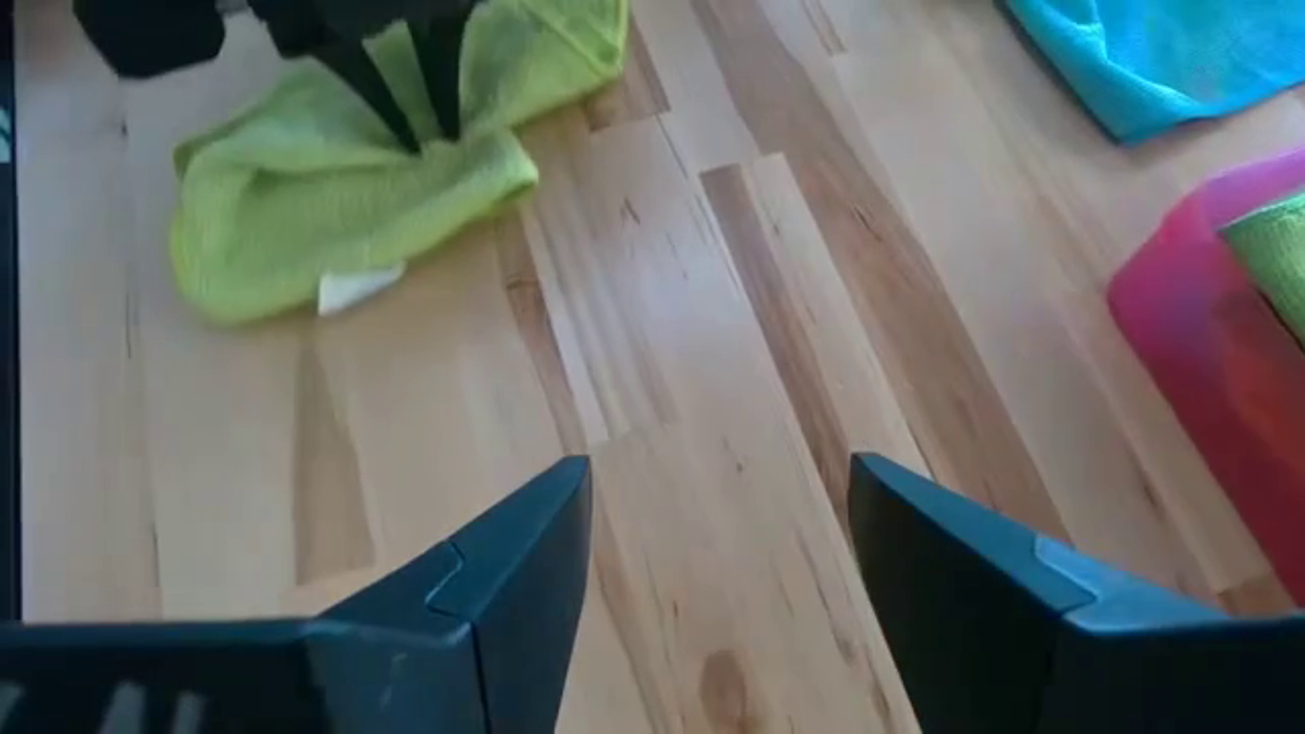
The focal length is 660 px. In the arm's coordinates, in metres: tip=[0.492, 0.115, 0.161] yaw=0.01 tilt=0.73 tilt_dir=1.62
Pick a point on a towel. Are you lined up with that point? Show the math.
Towel: pixel (1267, 235)
Going straight down, the gripper lands at: (697, 565)
Offset right in the image ≈ 0.203 m
Offset up in the image ≈ 0.107 m
Image right, in the arm's axes = (cos(yaw), sin(yaw)) = (cos(0.01), sin(0.01)) = (1.000, 0.010)
Image up, in the arm's axes = (-sin(yaw), cos(yaw)) = (-0.010, 1.000)
Move = offset right × image right + offset up × image up = 0.203 × (1.000, 0.010) + 0.107 × (-0.010, 1.000) = (0.202, 0.109) m
Goal = tip + move = (0.492, 0.115) + (0.202, 0.109) = (0.694, 0.224) m
Length of the move = √(0.202² + 0.109²) = 0.230 m
Lined up (within 0.02 m)? 0.230 ≥ 0.02, so no
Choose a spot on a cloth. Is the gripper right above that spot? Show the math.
Cloth: pixel (315, 204)
Going straight down, the gripper lands at: (697, 565)
Offset right in the image ≈ -0.177 m
Offset up in the image ≈ 0.161 m
Image right, in the arm's axes = (cos(yaw), sin(yaw)) = (cos(0.01), sin(0.01)) = (1.000, 0.010)
Image up, in the arm's axes = (-sin(yaw), cos(yaw)) = (-0.010, 1.000)
Move = offset right × image right + offset up × image up = -0.177 × (1.000, 0.010) + 0.161 × (-0.010, 1.000) = (-0.179, 0.159) m
Goal = tip + move = (0.492, 0.115) + (-0.179, 0.159) = (0.313, 0.274) m
Length of the move = √((-0.179)² + 0.159²) = 0.239 m
Lined up (within 0.02 m)? 0.239 ≥ 0.02, so no
